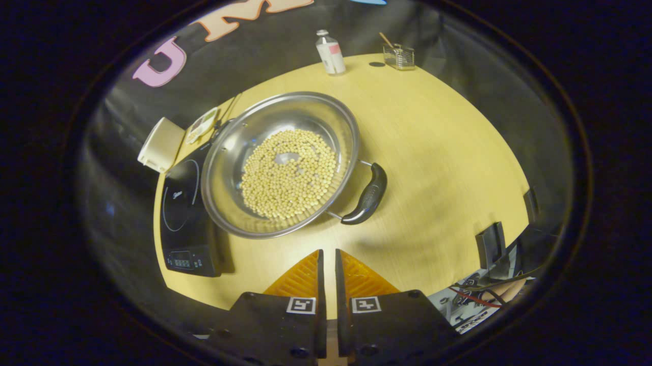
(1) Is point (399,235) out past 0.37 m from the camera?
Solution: no
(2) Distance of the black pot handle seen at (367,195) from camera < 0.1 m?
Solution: no
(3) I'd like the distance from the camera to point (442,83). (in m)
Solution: Roughly 0.313 m from the viewpoint.
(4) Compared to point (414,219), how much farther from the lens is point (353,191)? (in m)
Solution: 0.040 m, approximately.
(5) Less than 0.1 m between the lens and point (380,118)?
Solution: no
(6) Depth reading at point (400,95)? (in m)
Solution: About 0.316 m.
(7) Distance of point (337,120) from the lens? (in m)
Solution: Estimated at 0.249 m.
